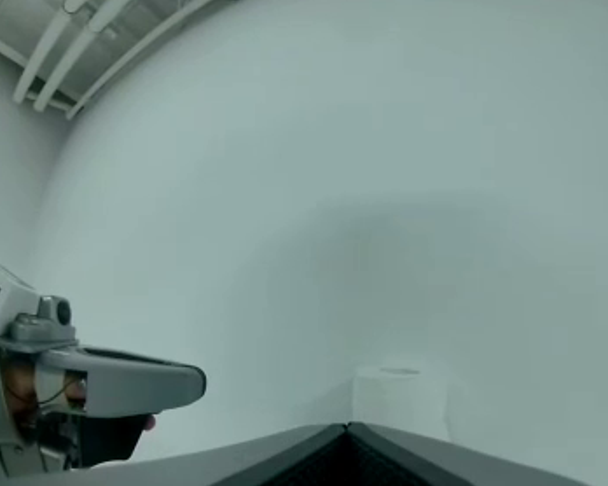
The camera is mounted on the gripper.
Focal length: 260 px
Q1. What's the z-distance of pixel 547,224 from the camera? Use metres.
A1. ~0.230 metres

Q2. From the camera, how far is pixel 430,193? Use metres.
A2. ~0.308 metres

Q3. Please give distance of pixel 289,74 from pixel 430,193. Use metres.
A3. ~0.422 metres

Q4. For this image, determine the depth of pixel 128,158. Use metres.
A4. ~0.778 metres

